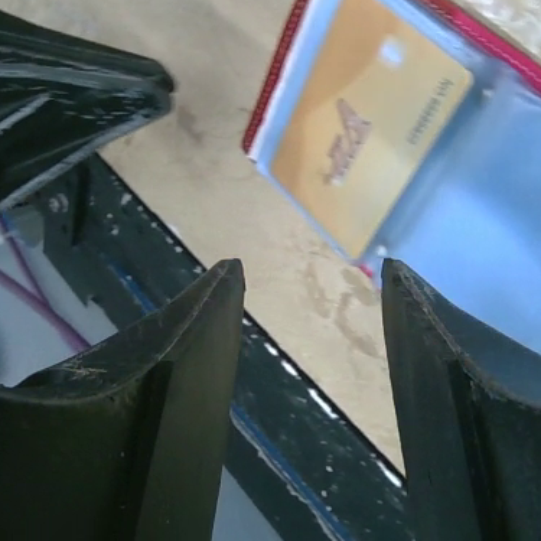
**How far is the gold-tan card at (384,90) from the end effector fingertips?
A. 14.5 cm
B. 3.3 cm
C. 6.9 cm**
C

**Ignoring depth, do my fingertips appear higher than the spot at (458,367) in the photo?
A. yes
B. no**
A

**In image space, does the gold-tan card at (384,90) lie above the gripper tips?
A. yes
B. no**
A

